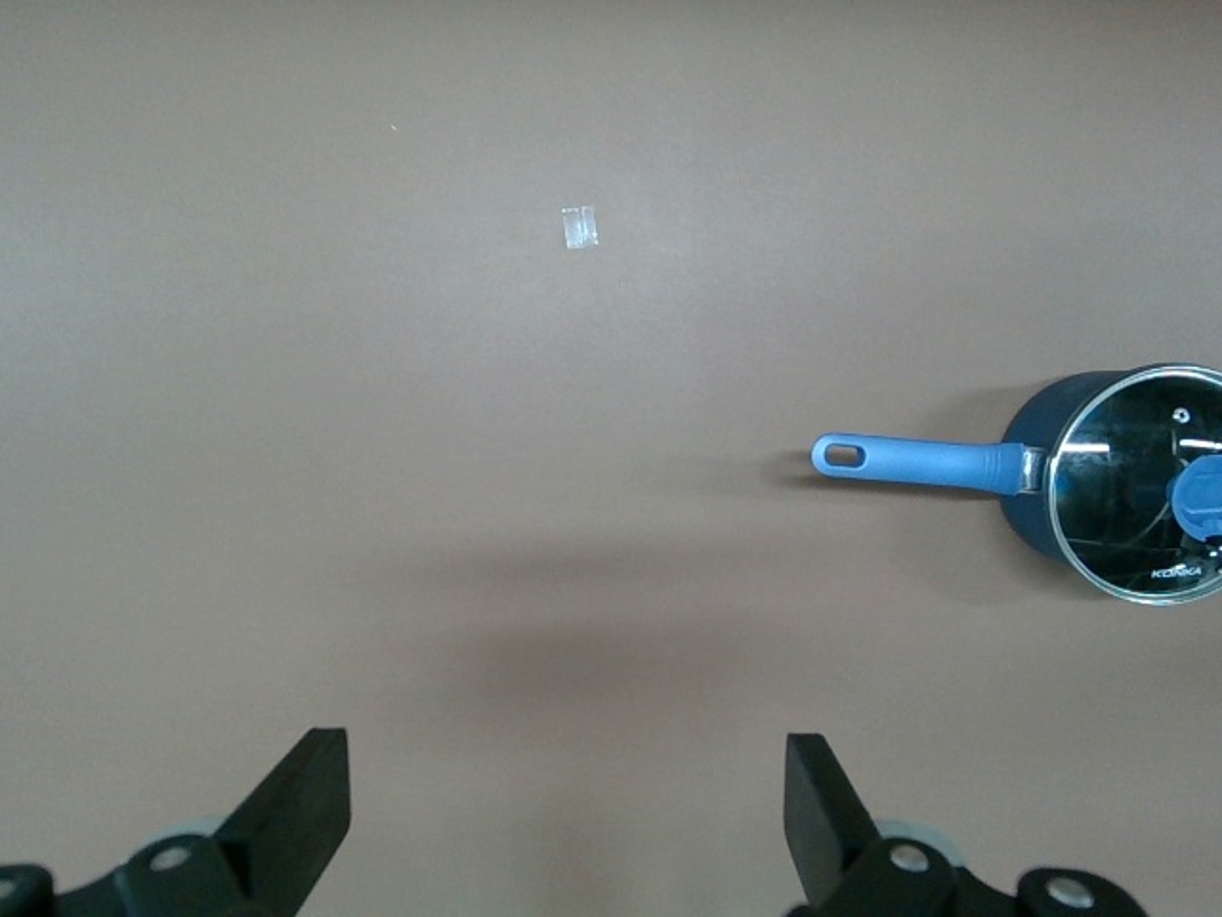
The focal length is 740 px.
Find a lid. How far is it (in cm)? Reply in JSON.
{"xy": [1135, 469], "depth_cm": 52.0}
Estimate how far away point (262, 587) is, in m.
0.608
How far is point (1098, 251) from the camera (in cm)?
57.5
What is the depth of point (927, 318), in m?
0.582
